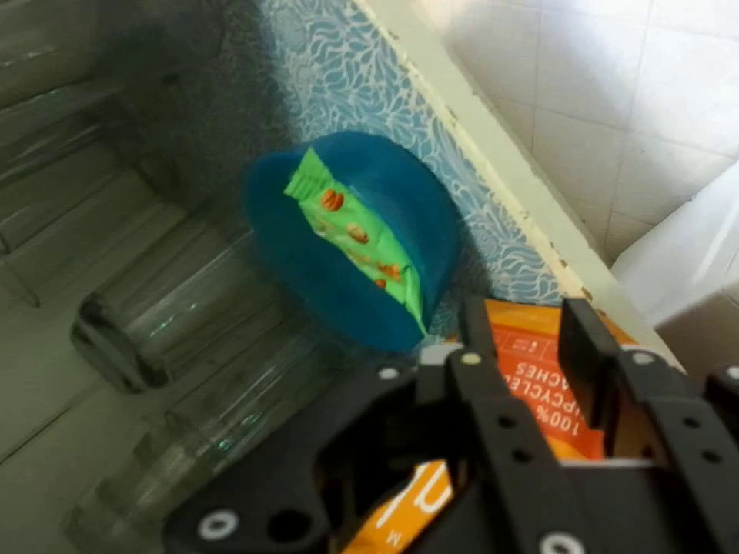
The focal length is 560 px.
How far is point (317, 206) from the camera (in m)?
0.240
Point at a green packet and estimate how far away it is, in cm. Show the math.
Pixel: (349, 225)
Endpoints: (295, 172), (422, 301)
Span in the image = sqrt((422 - 295)**2 + (301 - 172)**2) = 181 px
Real span ~ 7.8 cm
Depth = focal length * real span / span in the image = 560 * 7.8 / 181 = 24.1 cm
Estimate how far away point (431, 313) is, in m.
0.256
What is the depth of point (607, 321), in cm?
25.8
